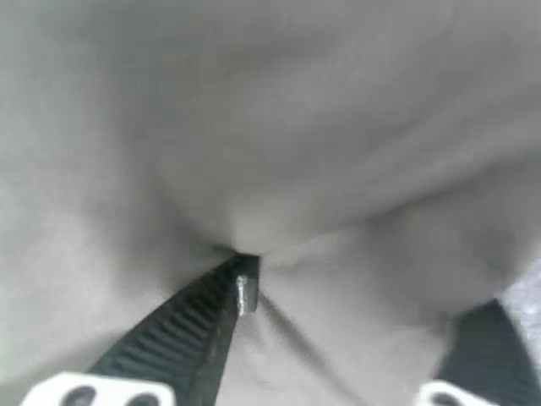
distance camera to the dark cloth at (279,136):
10 centimeters
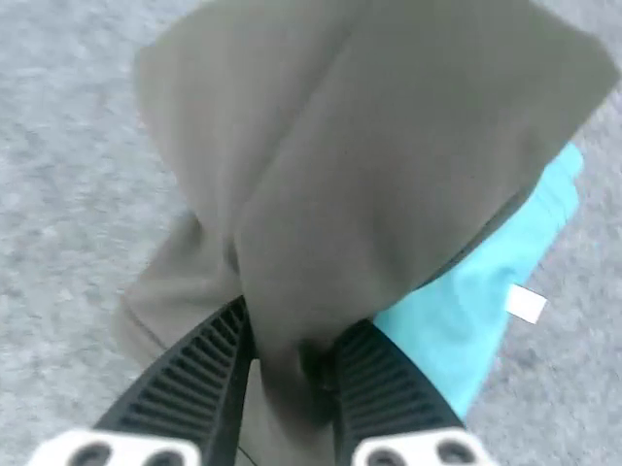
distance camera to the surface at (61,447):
7 centimeters
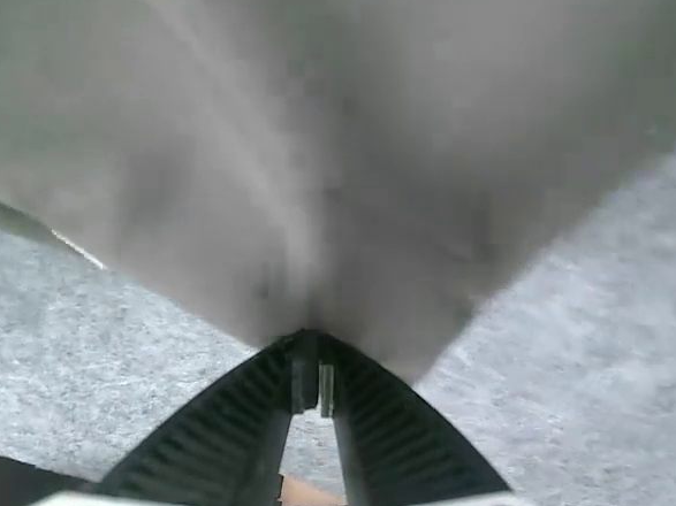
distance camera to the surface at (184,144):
13 centimeters
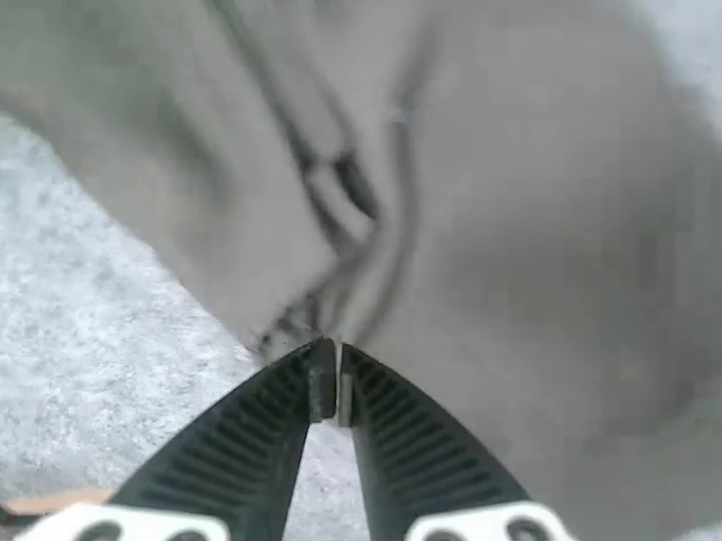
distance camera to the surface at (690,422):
19 centimeters
